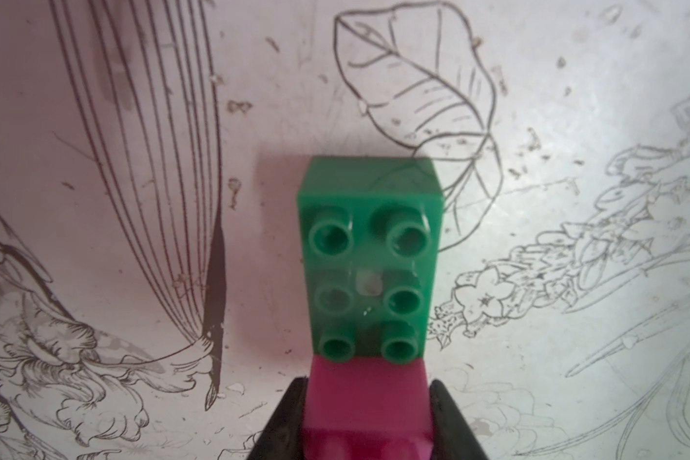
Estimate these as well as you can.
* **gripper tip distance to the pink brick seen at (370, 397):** 1 cm
